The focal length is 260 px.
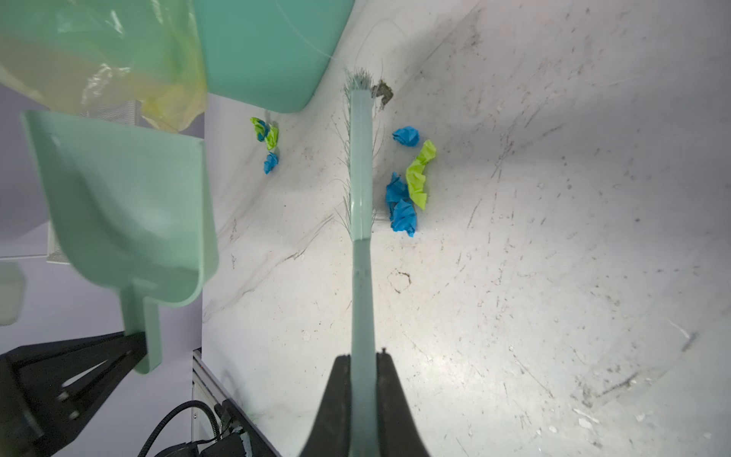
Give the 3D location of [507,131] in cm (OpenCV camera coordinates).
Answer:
(10.1, -5.8, 17.7)

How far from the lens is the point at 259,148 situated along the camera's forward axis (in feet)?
1.370

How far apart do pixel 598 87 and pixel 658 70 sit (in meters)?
0.023

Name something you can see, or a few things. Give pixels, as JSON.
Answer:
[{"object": "matching brush", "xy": [361, 158]}]

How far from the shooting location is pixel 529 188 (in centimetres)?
16.9

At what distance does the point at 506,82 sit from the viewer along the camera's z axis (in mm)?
178

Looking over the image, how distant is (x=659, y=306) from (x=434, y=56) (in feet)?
0.685

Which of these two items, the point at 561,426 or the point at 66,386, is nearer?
the point at 561,426

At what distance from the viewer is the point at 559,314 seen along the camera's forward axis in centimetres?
15.7

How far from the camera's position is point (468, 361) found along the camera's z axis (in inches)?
7.59

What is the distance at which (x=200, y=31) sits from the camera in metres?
0.196

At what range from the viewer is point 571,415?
0.501 ft

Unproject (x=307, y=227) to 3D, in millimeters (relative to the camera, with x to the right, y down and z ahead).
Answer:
(-69, 8, 330)

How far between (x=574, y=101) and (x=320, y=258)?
0.261 m

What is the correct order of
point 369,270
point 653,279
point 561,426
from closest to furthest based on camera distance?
1. point 369,270
2. point 653,279
3. point 561,426

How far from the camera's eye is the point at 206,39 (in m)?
0.209

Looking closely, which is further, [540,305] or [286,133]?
[286,133]

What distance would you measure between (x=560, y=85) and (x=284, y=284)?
13.73 inches
